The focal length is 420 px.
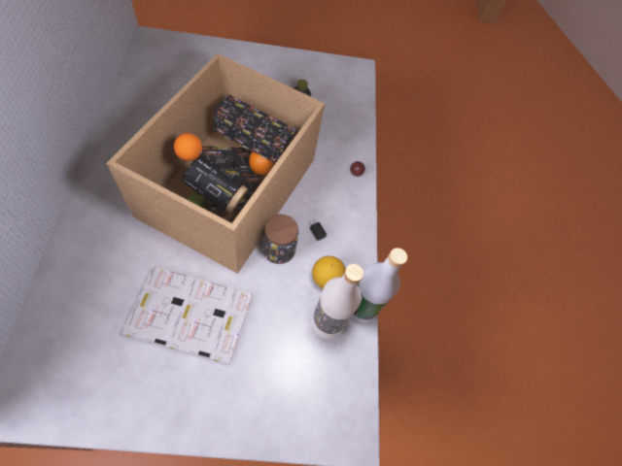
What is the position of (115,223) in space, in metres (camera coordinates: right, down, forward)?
(-0.480, -0.023, 1.035)

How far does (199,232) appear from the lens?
2.999ft

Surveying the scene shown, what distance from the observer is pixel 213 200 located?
0.969m

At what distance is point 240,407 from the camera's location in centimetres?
87.5

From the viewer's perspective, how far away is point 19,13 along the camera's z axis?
31.63 inches

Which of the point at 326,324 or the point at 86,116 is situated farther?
the point at 86,116

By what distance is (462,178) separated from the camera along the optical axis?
215.1cm

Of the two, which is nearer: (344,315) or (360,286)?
(344,315)

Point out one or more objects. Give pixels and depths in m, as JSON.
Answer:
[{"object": "jar", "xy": [214, 183], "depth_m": 0.951}, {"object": "bottle", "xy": [337, 303], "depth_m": 0.785}, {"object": "book", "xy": [189, 315], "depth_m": 0.940}, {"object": "box", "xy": [253, 128], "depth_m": 1.014}]

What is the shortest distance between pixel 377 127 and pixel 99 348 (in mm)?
1763

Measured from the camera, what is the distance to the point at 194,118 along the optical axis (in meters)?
1.072

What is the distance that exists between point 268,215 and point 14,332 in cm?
59.6

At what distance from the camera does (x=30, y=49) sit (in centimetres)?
84.8

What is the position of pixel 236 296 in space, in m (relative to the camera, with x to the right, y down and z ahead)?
(-0.171, 0.147, 0.972)

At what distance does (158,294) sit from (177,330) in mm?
96

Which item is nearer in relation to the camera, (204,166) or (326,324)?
(326,324)

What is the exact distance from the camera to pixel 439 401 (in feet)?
5.314

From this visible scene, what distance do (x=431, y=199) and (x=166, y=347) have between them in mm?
1519
